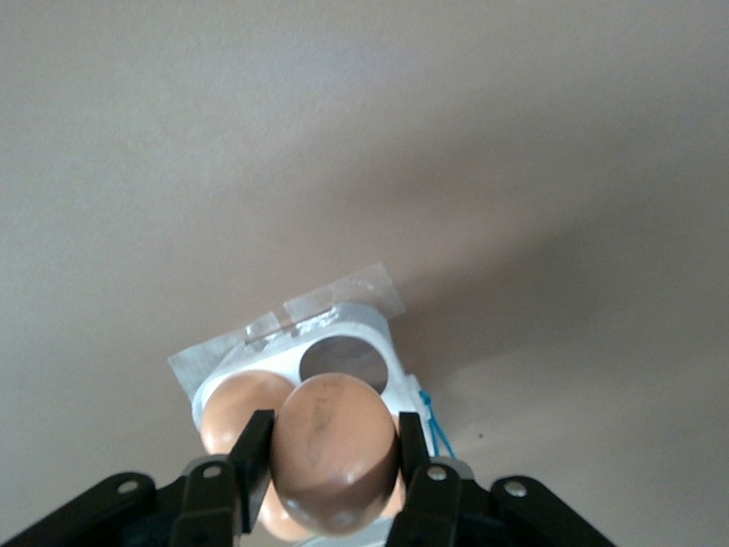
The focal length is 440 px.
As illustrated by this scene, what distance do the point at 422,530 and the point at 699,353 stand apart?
8.62 inches

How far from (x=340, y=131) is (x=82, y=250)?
5.81 inches

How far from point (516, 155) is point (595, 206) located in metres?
0.047

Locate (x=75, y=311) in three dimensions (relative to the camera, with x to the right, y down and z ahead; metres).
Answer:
(-0.159, 0.020, 0.238)

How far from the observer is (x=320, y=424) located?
0.450 ft

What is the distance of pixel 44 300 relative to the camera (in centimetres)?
23.7

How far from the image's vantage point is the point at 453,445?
0.253 metres

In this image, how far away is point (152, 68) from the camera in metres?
0.201

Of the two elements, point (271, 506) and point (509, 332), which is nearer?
point (271, 506)

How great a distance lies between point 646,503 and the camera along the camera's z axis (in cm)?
25.9

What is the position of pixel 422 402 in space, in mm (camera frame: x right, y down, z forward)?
(28, 65, 225)

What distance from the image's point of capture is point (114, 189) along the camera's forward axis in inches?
8.58

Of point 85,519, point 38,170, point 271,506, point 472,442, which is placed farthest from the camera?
point 472,442

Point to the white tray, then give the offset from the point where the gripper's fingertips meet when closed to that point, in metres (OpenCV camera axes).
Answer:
[385, 332], offset (0.020, -0.032, 0.054)

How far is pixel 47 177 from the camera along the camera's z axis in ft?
0.713

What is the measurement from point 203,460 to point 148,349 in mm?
145

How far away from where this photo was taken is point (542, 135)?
203 mm

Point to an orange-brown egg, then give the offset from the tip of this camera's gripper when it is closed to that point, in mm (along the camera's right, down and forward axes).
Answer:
(335, 439), offset (1, -10, -30)

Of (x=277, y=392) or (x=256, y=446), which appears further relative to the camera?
(x=277, y=392)
